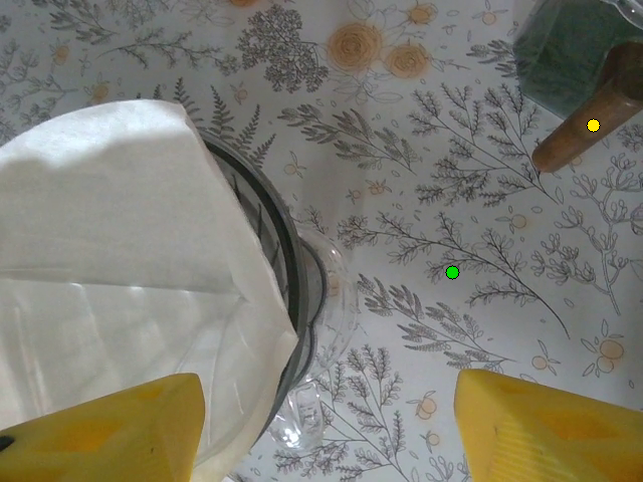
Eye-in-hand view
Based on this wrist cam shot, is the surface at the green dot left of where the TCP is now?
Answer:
No.
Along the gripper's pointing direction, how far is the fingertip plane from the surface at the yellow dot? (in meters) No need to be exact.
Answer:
0.12 metres.
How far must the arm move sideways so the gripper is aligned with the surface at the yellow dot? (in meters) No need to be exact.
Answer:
Right by 0.13 metres.
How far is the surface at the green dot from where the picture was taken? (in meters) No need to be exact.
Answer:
0.26 metres.
